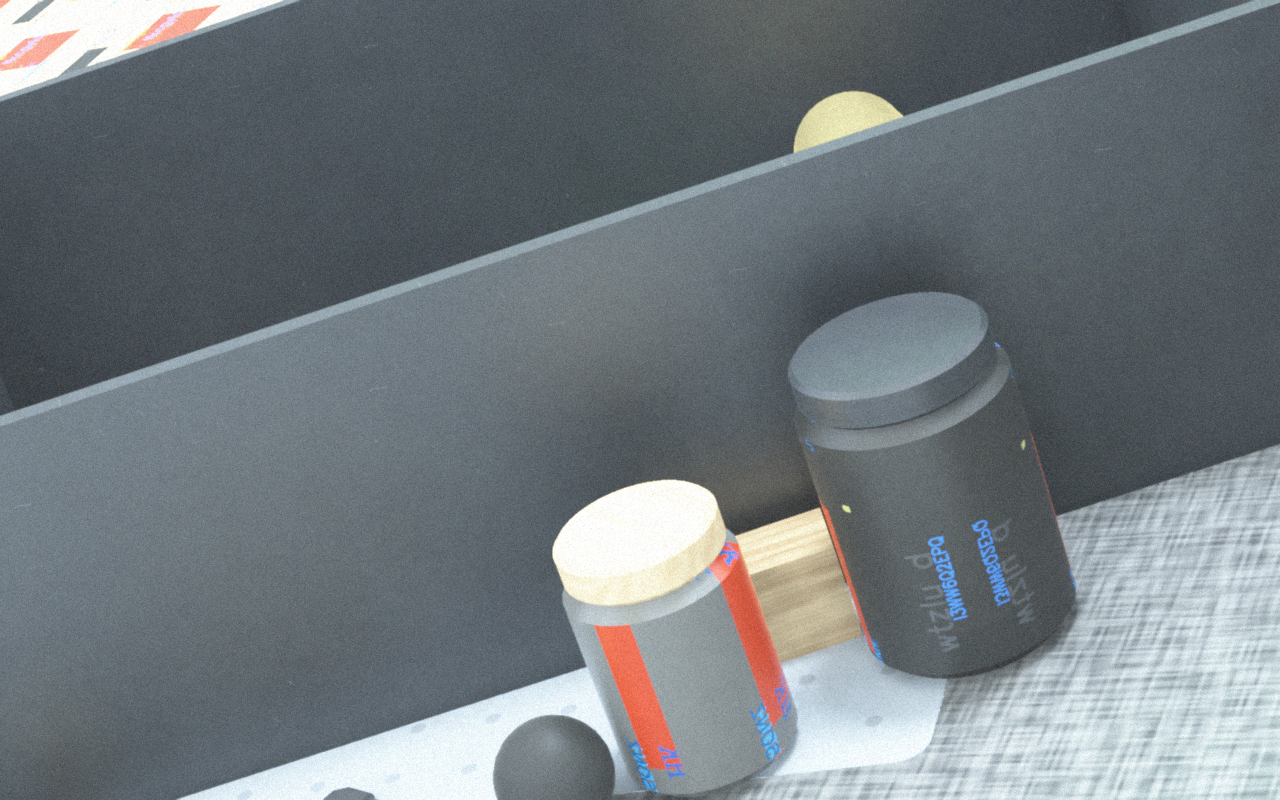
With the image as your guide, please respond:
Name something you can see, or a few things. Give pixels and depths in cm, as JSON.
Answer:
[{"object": "jar", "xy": [674, 639], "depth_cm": 103.3}]

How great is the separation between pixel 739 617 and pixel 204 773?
249 millimetres

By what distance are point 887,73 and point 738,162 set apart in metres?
0.085

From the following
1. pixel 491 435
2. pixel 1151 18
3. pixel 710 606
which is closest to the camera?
pixel 710 606

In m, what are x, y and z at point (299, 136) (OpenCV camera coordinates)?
(-0.164, -0.127, 1.483)

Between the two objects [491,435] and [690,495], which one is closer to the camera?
[690,495]

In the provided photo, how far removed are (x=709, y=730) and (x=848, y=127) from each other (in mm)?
390

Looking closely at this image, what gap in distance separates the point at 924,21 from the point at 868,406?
0.493 meters

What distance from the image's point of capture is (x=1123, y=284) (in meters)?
1.122

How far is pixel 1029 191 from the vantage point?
1.103 metres

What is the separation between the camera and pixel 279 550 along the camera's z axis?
1.139m

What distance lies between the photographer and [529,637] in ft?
3.817

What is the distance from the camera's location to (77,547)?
1131mm

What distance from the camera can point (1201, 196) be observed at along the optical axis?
1.110 metres

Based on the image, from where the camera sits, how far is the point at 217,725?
1168 mm

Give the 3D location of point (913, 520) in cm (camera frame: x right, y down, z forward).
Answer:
(9.3, 4.1, 104.8)

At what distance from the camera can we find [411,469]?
3.705 ft
